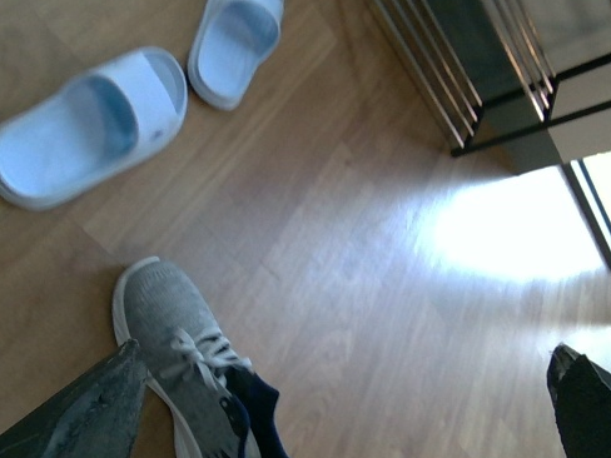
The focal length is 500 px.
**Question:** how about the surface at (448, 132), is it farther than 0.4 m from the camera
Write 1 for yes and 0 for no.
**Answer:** 1

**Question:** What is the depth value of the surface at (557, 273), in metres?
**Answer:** ~1.262 m

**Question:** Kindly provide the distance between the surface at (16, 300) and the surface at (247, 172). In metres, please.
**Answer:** ~0.307 m

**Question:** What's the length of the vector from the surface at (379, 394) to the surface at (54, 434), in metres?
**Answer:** ~0.709 m

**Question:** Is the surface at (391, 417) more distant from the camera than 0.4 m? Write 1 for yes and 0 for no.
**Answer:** 1

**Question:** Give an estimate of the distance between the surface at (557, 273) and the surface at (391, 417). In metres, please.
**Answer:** ~0.753 m

